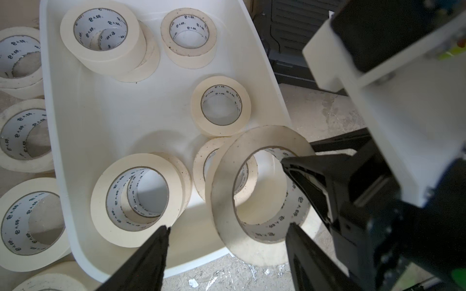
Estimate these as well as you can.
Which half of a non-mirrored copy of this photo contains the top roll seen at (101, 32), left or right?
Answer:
left
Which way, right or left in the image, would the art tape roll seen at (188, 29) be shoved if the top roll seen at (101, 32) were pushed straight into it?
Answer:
right
